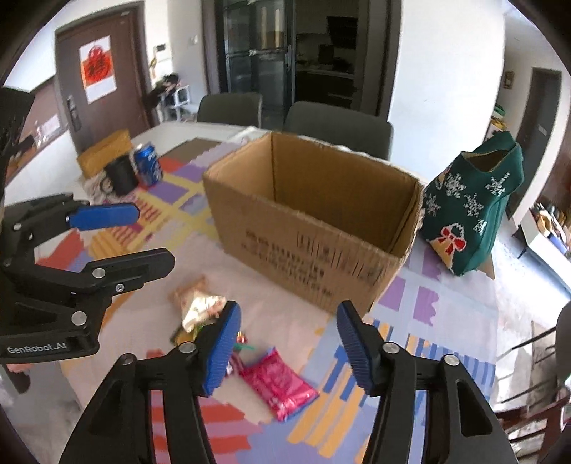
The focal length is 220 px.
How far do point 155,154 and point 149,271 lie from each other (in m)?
0.50

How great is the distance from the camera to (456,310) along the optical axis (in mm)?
269

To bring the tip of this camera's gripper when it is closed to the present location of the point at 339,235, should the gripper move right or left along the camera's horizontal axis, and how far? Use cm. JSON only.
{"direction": "right", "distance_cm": 3.8}

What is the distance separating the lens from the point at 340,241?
0.17 metres

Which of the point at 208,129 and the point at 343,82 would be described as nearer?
the point at 208,129

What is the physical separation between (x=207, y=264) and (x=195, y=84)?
210.4 centimetres

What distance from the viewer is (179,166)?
1.806 feet

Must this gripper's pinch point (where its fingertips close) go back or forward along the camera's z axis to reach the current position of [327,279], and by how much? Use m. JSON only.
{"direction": "forward", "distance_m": 0.093}

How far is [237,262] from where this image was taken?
13.15 inches

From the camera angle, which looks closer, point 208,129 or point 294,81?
point 208,129

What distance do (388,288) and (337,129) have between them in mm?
544

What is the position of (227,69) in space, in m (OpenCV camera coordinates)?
(-0.532, -1.536, 1.398)

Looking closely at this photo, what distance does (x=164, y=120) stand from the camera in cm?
178.9

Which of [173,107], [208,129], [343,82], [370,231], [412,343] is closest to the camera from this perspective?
[412,343]

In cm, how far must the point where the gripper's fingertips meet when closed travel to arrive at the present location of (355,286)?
9.6

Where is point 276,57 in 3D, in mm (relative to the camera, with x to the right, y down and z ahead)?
(-95, -1405, 1189)

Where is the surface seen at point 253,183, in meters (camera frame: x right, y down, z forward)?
(-0.055, -0.098, 0.330)

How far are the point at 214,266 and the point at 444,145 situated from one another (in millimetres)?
1367

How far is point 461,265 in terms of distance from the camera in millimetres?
278

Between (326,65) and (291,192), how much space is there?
362.5 cm

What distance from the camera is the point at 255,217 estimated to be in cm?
22.1

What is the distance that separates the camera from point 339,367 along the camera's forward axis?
0.766 feet

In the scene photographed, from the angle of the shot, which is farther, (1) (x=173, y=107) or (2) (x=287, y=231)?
(1) (x=173, y=107)

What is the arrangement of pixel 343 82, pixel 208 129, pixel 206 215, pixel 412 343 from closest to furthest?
pixel 412 343 → pixel 206 215 → pixel 208 129 → pixel 343 82

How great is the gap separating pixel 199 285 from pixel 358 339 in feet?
0.79

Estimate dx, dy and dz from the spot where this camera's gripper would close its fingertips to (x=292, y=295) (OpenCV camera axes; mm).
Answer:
(4, 32, 169)

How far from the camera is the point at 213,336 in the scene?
0.283ft
